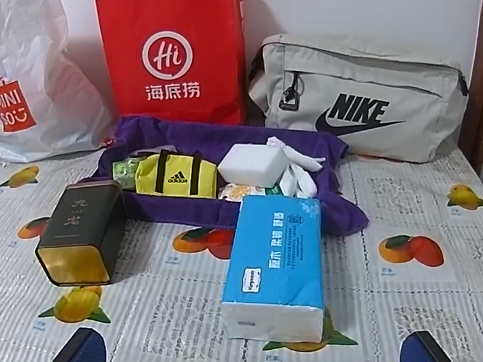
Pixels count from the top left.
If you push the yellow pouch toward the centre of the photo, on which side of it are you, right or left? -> left
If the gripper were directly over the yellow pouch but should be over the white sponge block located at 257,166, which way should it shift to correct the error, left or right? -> right
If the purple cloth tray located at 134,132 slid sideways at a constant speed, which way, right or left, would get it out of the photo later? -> right
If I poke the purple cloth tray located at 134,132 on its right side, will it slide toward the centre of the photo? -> no
